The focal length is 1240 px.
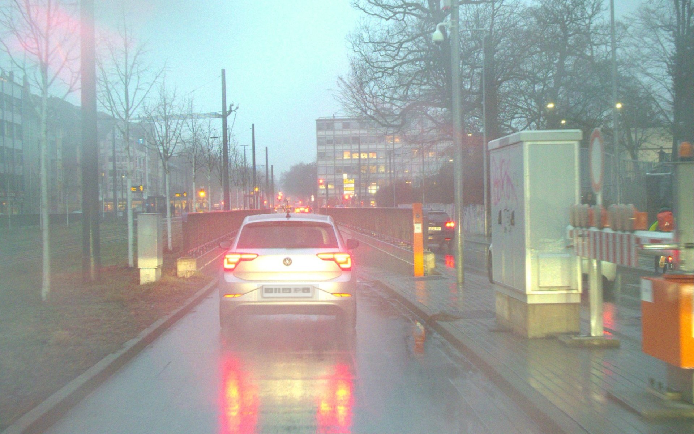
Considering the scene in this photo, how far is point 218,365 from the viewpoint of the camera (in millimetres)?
14163

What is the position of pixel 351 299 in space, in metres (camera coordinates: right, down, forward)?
(0.08, 1.00, 14.37)

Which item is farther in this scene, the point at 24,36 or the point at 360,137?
the point at 24,36

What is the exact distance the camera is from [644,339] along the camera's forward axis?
9.88 meters

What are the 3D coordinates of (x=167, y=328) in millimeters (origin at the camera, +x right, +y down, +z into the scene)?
(-2053, 1331, 14328)

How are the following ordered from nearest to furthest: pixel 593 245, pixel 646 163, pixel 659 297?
pixel 659 297 < pixel 646 163 < pixel 593 245

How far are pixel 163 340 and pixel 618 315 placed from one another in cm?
566

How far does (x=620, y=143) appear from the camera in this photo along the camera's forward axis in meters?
10.8

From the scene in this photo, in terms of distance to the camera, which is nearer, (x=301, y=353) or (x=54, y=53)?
(x=301, y=353)

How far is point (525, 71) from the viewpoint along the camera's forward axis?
1284cm

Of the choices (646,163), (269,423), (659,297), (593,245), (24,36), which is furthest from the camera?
(24,36)

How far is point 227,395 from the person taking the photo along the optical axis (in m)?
14.2

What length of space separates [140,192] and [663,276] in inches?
810

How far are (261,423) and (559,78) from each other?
5.52m

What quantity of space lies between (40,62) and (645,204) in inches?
464

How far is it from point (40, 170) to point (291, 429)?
22.8ft

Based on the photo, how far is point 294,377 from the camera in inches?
560

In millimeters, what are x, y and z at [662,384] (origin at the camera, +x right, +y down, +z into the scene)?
(2542, 1366, 9923)

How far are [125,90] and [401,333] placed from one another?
53.9 ft

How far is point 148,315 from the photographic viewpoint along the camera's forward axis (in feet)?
53.5

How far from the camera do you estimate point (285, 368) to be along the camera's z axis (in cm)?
1431

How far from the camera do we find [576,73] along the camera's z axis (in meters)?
11.0
